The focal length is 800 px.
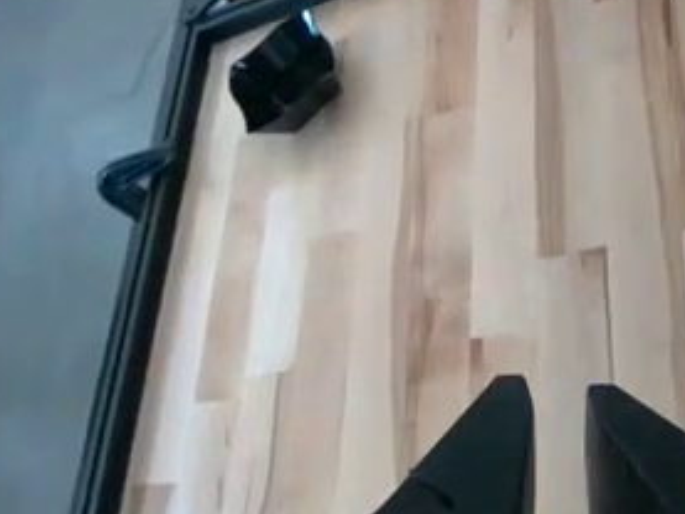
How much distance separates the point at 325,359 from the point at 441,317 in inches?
3.49

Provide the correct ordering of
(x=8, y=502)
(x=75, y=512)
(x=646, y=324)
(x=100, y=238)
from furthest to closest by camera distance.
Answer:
(x=100, y=238) > (x=8, y=502) > (x=75, y=512) > (x=646, y=324)

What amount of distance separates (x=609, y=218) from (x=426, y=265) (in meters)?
0.124

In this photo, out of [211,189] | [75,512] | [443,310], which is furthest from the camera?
[211,189]

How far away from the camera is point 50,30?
2972 mm

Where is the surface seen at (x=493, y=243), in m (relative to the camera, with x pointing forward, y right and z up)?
(0.493, 0.095, 0.009)

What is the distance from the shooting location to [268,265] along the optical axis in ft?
1.977

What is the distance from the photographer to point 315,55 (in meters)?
0.619

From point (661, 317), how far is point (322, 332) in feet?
0.752

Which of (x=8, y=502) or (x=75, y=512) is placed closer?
(x=75, y=512)

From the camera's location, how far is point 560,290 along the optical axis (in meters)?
0.452

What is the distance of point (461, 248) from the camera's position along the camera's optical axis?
50.6 centimetres

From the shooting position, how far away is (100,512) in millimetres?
583

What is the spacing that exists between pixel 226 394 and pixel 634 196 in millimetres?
308

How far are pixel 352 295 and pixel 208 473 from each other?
0.501 ft

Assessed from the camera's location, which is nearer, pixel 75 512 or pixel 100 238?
pixel 75 512

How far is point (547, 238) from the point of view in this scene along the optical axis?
470 millimetres

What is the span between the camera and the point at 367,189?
1.891 ft

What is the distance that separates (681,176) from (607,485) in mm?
390

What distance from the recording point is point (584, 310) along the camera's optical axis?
1.432 feet

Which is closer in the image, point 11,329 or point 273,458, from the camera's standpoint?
point 273,458

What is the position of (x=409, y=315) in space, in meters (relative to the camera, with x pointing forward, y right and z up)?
(0.509, 0.044, -0.037)

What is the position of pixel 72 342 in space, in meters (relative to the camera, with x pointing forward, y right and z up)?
(2.191, -0.672, -0.220)
